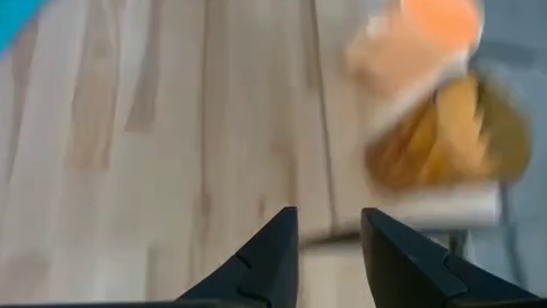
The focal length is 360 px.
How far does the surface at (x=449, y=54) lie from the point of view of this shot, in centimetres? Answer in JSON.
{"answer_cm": 29.9}
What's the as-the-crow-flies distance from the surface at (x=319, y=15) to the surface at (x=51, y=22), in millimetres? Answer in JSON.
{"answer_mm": 315}
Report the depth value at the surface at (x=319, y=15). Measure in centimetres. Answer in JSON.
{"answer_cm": 37.6}
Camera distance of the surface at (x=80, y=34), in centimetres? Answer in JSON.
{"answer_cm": 45.3}
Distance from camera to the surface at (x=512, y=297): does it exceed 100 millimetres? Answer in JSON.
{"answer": false}
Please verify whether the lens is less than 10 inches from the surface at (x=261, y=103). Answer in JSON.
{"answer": false}
